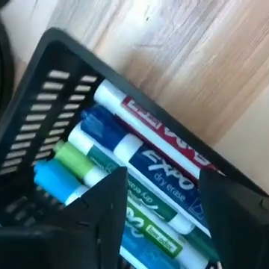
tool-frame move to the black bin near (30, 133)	Left: 2.9 inches, then up: 0.4 inches, then forward: 1.3 inches
